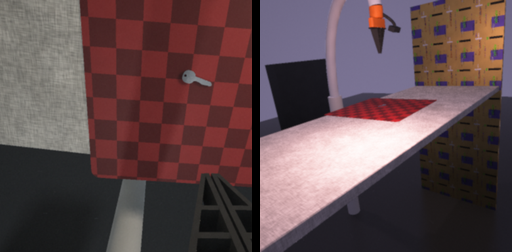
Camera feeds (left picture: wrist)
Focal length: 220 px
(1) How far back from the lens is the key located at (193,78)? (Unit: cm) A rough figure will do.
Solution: roughly 33 cm
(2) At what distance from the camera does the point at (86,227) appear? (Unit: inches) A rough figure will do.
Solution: roughly 69 in
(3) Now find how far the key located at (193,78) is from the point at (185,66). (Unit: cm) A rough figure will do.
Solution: roughly 2 cm
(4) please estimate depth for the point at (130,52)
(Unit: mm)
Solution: roughly 332 mm
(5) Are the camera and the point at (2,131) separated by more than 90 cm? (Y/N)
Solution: N
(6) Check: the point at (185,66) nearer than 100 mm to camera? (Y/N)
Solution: N
